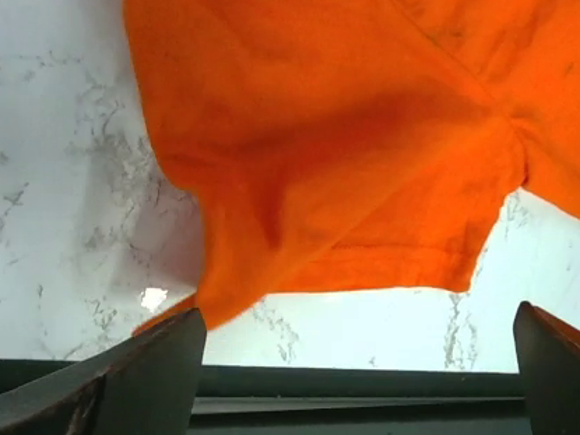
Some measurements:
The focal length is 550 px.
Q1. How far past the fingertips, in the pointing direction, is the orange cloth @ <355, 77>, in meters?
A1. approximately 0.10 m

